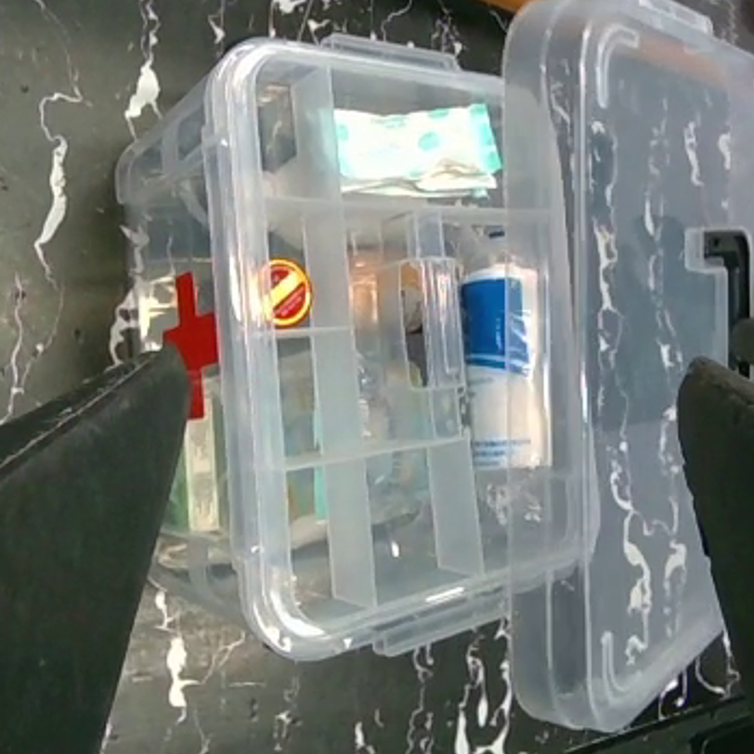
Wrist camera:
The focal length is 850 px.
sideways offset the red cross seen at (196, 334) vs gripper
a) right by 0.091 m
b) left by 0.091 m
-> b)
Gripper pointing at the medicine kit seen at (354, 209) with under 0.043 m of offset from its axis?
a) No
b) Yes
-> a)
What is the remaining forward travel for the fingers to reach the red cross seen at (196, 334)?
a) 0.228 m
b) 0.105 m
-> b)
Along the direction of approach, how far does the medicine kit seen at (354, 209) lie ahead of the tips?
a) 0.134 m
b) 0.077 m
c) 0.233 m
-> a)
